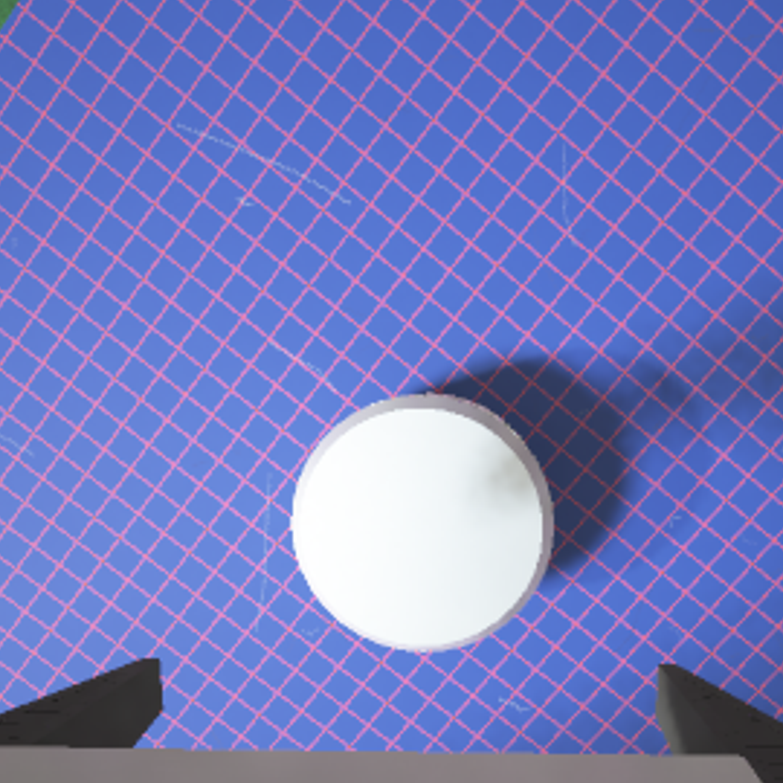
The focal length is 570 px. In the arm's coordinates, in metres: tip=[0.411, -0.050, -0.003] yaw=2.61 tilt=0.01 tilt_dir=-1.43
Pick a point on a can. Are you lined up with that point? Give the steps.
Can: pixel (421, 523)
Where the gripper would land: (436, 577)
Offset right in the image ≈ -0.003 m
Offset up in the image ≈ 0.018 m
Image right, in the arm's axes = (cos(yaw), sin(yaw)) = (cos(2.61), sin(2.61)) = (-0.862, 0.507)
Image up, in the arm's axes = (-sin(yaw), cos(yaw)) = (-0.507, -0.862)
Move = offset right · image right + offset up · image up = -0.003 · (-0.862, 0.507) + 0.018 · (-0.507, -0.862) = (-0.007, -0.017) m
Goal = tip + move = (0.411, -0.050) + (-0.007, -0.017) = (0.404, -0.067) m
Distance to move = √((-0.007)² + (-0.017)²) = 0.018 m
Lined up (within 0.02 m)? 0.018 < 0.02, so yes
